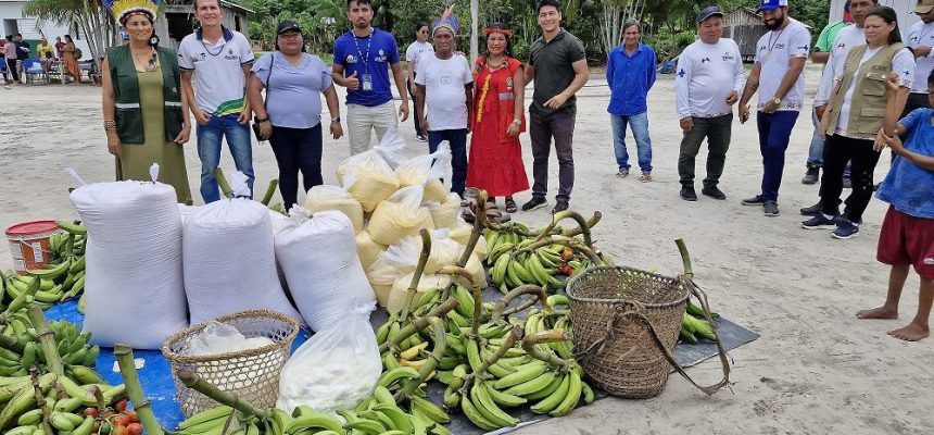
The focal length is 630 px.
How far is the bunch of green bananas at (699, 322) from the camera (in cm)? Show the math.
Opposite edges: (695, 301), (695, 342)
True size ≈ 23.4 cm
Size in pixels = 342 - 301 = 41 px
Distance from the camera = focal length · true size / size in pixels = 630 · 23.4 / 41 = 359.6 cm
